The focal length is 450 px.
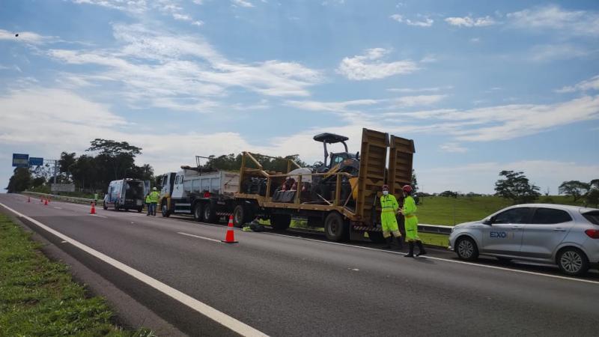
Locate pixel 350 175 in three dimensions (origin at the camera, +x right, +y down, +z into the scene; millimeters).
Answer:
(1654, 229, 14469)

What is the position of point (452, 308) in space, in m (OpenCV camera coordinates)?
(1.91, 1.75, 5.61)

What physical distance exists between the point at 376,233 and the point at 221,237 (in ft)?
16.4

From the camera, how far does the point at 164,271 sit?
7.61 metres

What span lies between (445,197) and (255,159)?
55.1 metres

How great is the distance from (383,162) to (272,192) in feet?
18.5

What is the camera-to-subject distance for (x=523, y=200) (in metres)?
49.1

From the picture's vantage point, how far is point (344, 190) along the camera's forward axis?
47.8 ft

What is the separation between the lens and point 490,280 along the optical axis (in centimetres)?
780

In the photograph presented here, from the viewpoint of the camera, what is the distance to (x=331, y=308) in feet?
17.8

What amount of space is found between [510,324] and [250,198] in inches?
581

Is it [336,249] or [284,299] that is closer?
[284,299]

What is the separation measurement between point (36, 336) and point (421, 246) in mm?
8737

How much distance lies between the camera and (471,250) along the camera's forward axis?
1074 centimetres

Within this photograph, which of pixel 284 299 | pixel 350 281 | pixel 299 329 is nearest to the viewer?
pixel 299 329

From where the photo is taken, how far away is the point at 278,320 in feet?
16.1

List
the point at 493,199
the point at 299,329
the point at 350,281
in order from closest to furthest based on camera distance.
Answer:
the point at 299,329 → the point at 350,281 → the point at 493,199

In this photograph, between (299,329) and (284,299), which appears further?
(284,299)

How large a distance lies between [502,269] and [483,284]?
2.32 metres

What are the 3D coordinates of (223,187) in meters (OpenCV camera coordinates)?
(-3.65, 0.92, 21.58)

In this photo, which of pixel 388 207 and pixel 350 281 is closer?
pixel 350 281

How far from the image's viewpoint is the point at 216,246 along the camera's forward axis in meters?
11.0

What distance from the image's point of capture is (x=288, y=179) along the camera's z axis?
57.1ft
